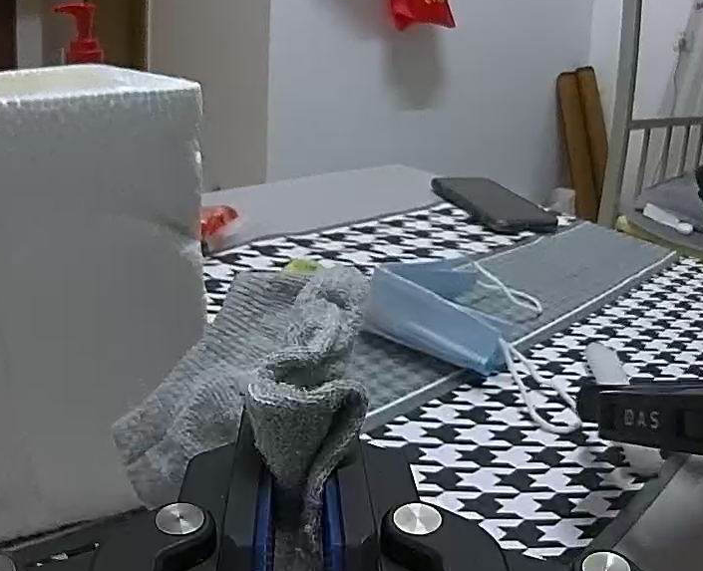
Q1. How far is point <185, 115> from me, looking through this camera? Round it.
A1. about 18 centimeters

Q2. Find the distance between point <129, 559> and the camera. Round it.
A2. about 7 centimeters

Q3. Say the depth of point <266, 66>. Round it.
A3. about 147 centimeters

Q4. how much further is point <595, 131> than point <580, 352> from the cam
Round it.
A4. about 200 centimeters

Q5. Along the viewing direction, how far away is point <364, 152>? Round it.
A5. about 176 centimeters

Q6. what is distance between point <364, 152> and point <129, 559>
Round it.
A6. about 174 centimeters

Q7. Distance of point <580, 352> relative to point <185, 115>? Round it.
A7. about 29 centimeters

